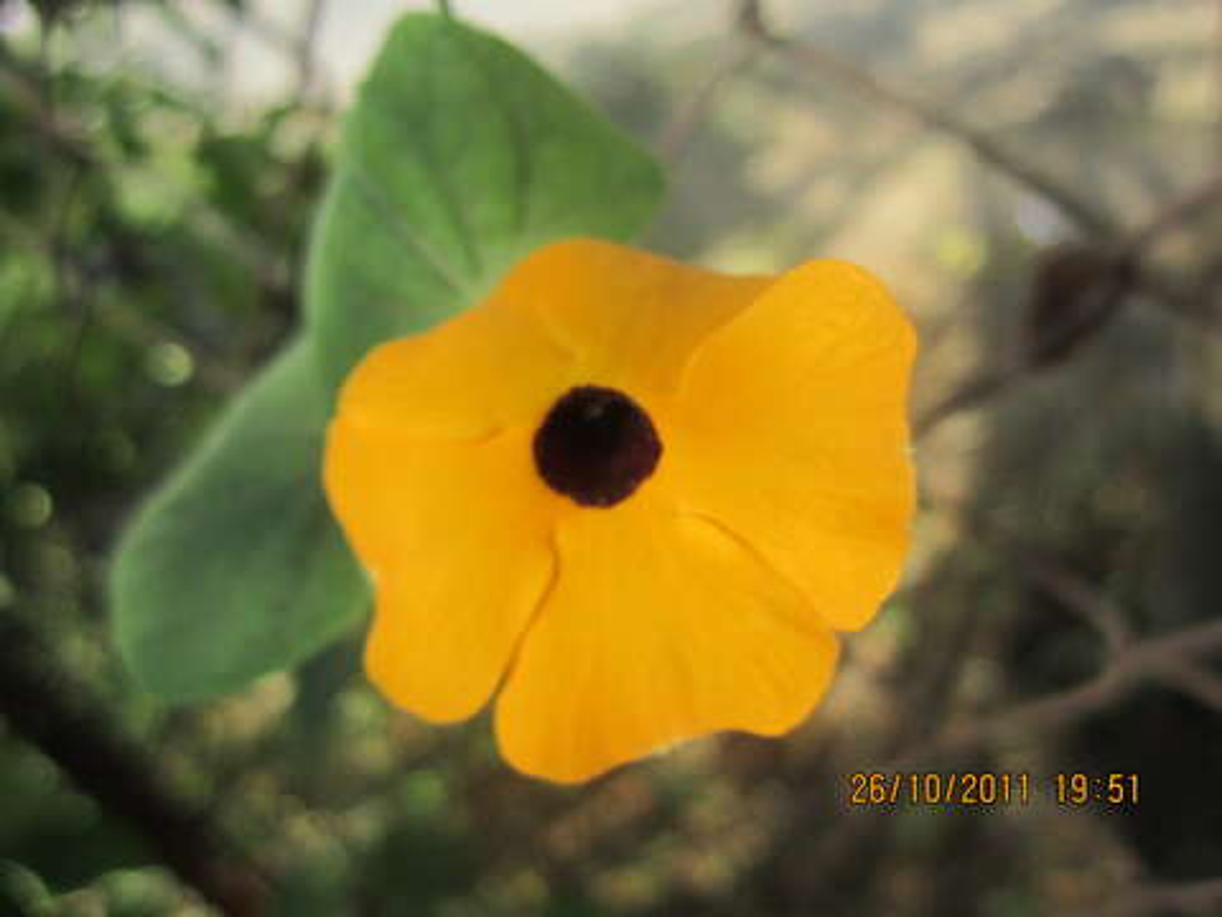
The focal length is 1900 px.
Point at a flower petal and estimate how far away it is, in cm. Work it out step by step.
Pixel: (808, 436)
Edge pixels: (793, 271), (828, 622)
Span in the image = √((828 - 793)² + (622 - 271)²) = 353 px
Real span ≈ 2.3 cm
Distance = focal length × real span / span in the image = 1900 × 2.3 / 353 = 12.4 cm
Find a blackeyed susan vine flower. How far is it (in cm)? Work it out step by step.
Pixel: (627, 500)
Edge pixels: (378, 592), (902, 398)
Span in the image = √((902 - 378)² + (592 - 398)²) = 559 px
Real span ≈ 3.8 cm
Distance = focal length × real span / span in the image = 1900 × 3.8 / 559 = 12.9 cm
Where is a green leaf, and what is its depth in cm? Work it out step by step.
Pixel: (367, 286)
Edge pixels: (154, 689), (530, 62)
Span in the image = √((530 - 154)² + (689 - 62)²) = 731 px
Real span ≈ 5.7 cm
Distance = focal length × real span / span in the image = 1900 × 5.7 / 731 = 14.8 cm
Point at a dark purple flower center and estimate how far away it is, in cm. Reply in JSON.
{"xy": [596, 447], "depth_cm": 13.5}
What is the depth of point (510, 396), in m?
0.13
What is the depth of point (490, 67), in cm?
14.0
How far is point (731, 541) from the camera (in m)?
0.13
